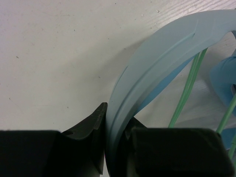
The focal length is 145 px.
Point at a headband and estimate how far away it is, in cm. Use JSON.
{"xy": [155, 63], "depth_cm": 7.5}
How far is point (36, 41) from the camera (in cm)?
23.0
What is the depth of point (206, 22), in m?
0.076
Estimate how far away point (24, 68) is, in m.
0.251
